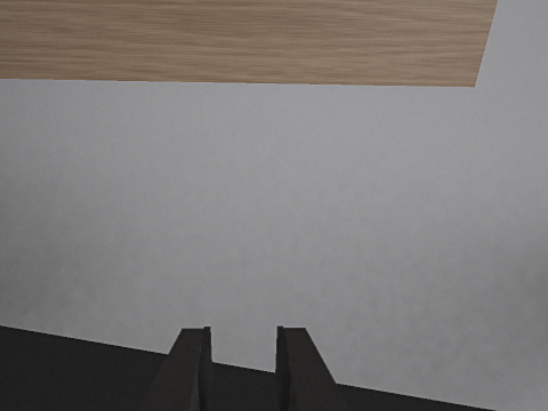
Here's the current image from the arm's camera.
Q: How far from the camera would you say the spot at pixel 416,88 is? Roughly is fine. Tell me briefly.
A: I'd estimate 21 cm.
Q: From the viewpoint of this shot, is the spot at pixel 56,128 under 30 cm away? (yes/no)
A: yes
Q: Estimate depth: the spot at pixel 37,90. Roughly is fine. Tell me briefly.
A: About 19 cm from the camera.
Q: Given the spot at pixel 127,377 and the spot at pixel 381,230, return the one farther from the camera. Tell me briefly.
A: The spot at pixel 127,377 is more distant.
